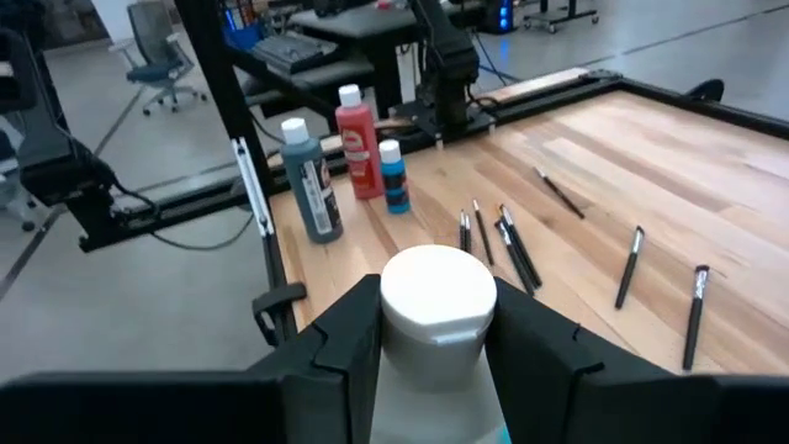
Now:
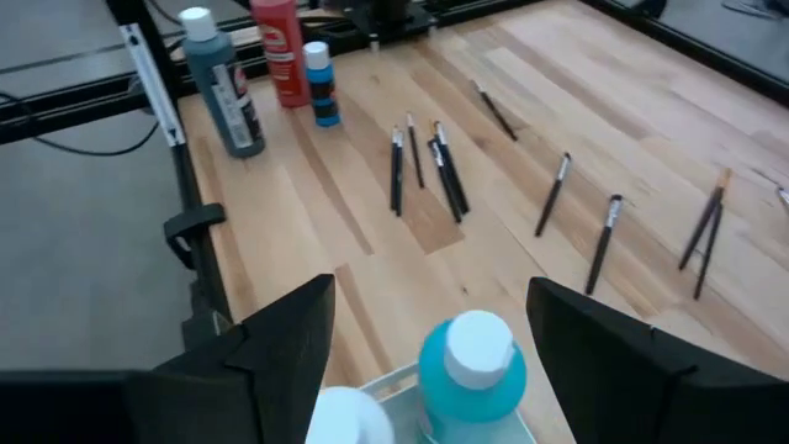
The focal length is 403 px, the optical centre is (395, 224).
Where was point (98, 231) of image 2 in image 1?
[183, 326]
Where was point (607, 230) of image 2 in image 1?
[697, 301]
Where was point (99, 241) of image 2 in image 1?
[183, 336]
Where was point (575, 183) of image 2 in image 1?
[652, 255]
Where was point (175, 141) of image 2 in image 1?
[266, 231]
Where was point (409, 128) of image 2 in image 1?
[476, 212]
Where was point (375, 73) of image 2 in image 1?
[441, 167]
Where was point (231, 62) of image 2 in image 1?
[318, 159]
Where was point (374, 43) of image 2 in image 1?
[438, 142]
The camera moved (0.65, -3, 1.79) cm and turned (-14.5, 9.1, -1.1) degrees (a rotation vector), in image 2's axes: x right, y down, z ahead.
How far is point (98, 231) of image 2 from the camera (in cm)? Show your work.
Match in image 1: (183, 326)
Lens distortion: small
Corrected for the turn = (183, 326) rotated by (14.5, -9.1, 1.1) degrees = (100, 222)
Shift in y = 222 - 231 = -9 px, too small to triangulate
Depth by eye ≈ 150.1 cm
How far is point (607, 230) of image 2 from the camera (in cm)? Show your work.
Match in image 1: (697, 301)
Lens distortion: small
Corrected for the turn = (697, 301) rotated by (14.5, -9.1, 1.1) degrees = (603, 200)
Shift in y = 200 - 230 = -30 px
Pixels from centre = 200 - 224 = -24 px
Depth = (focal length · move down - pixels from centre · move ahead) / shift = (403 · (-3) - (-24) · 1.79) / (-30) = (-1209 - (-42.96)) / (-30) = -1166.04 / (-30) = 38.9 cm
